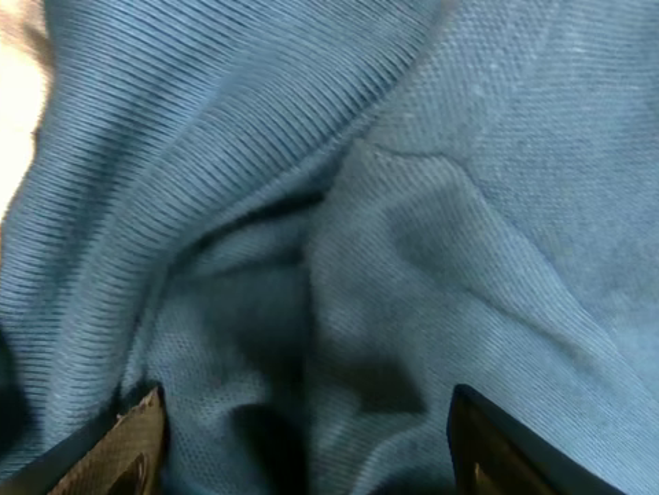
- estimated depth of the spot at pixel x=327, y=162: 9.8 cm.
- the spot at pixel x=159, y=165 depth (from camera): 8.7 cm.
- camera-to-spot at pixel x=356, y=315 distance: 10.5 cm.
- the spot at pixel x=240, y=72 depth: 8.9 cm.
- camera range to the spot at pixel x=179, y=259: 9.5 cm.
